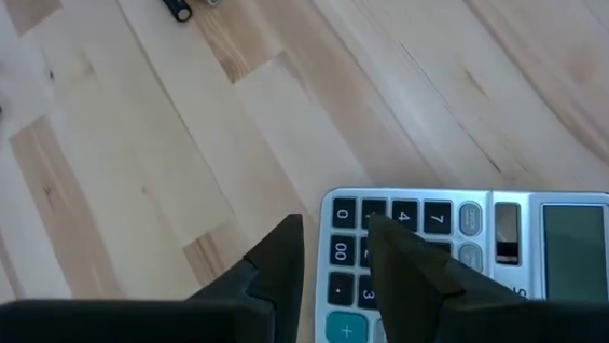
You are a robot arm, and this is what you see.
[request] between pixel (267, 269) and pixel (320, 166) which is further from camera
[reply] pixel (320, 166)
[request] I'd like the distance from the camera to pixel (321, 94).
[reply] about 23.4 cm
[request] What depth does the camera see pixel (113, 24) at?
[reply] about 27.2 cm
